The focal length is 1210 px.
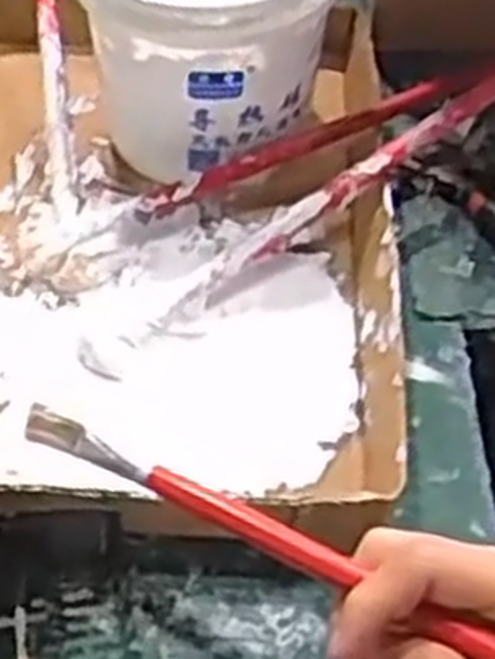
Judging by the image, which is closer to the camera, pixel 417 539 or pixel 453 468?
pixel 417 539

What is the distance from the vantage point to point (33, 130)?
24.38 inches

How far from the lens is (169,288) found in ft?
1.822

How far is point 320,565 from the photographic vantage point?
422mm

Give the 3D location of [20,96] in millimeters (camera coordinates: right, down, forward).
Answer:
(-121, -124, 632)

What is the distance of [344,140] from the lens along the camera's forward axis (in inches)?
23.33

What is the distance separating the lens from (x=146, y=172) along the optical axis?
0.613 meters

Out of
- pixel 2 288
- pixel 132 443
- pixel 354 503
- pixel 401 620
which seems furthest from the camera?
pixel 2 288

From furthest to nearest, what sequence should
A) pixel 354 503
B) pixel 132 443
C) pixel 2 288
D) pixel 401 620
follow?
pixel 2 288
pixel 132 443
pixel 354 503
pixel 401 620

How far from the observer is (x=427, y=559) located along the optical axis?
40.3 cm

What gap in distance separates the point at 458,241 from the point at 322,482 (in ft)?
0.483

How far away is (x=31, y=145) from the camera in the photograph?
611 millimetres

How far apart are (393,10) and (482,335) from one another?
205mm

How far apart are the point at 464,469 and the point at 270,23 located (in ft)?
0.669

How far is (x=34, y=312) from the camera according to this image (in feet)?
1.816

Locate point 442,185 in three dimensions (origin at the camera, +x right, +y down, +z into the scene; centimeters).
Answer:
(9.4, -7.0, 59.5)

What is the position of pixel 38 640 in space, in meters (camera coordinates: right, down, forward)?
(-0.079, 0.117, 0.463)

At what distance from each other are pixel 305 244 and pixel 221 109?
7.9 cm

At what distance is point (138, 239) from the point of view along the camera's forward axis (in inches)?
22.93

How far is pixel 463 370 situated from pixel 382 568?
0.159 metres

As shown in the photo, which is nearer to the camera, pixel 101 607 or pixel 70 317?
pixel 101 607

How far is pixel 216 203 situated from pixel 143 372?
107 mm

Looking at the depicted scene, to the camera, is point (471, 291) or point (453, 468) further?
point (471, 291)
